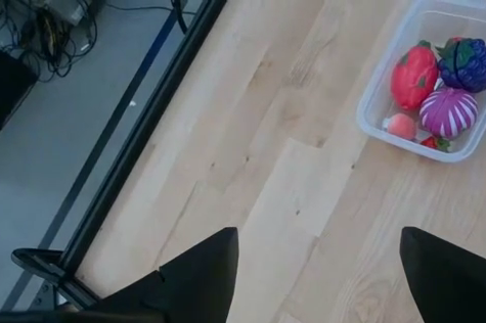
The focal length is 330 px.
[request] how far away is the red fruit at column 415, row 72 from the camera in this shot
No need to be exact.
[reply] Approximately 13 in.
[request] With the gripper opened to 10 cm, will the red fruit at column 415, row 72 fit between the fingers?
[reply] Yes.
